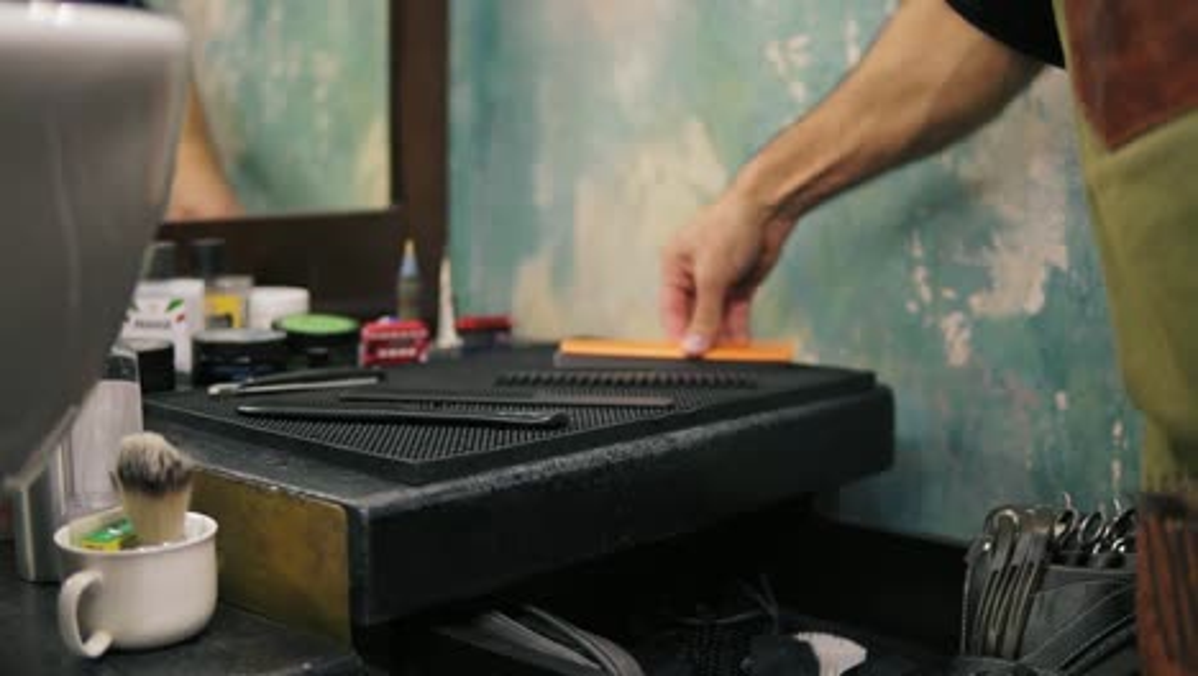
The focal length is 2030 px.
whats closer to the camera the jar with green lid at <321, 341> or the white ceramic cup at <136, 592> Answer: white ceramic cup
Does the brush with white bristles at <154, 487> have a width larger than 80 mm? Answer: No
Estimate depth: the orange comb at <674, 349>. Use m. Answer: 1.668
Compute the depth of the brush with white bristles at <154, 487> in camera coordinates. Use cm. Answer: 117.8
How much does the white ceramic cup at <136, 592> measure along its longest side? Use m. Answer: 0.094
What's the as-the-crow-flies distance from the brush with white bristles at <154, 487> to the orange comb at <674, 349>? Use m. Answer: 0.589
